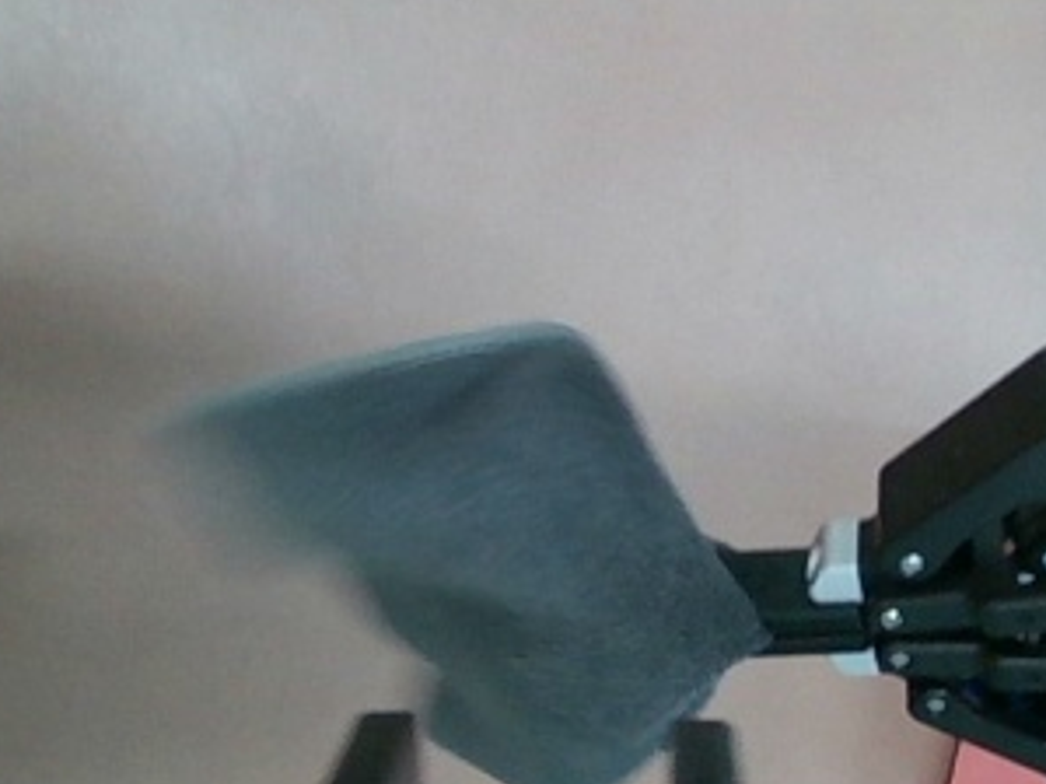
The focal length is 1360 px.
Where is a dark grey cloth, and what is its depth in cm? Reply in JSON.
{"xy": [474, 474], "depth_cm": 27.1}
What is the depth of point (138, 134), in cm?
50.2
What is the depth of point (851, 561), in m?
0.31
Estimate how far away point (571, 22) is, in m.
0.64
